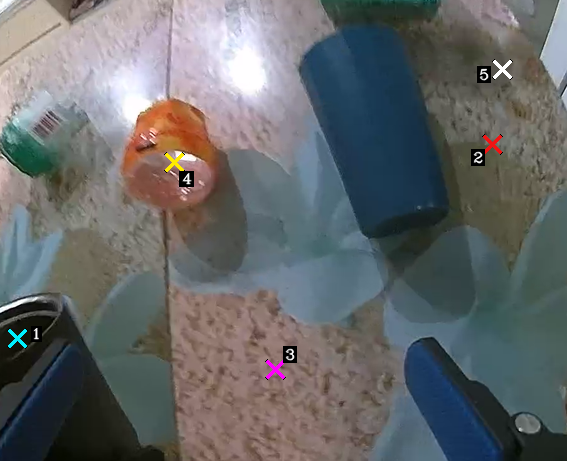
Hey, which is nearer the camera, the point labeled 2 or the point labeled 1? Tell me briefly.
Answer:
The point labeled 1, by the look of it.
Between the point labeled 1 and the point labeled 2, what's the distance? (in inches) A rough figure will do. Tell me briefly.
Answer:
Around 12 inches.
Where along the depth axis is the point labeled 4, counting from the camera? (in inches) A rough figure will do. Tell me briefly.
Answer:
9 inches, roughly.
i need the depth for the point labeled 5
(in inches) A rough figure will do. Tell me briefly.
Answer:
Approximately 10 inches.
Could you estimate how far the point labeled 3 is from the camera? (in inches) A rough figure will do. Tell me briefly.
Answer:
Roughly 9 inches.
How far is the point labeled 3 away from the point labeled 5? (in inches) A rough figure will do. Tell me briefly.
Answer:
approx 11 inches
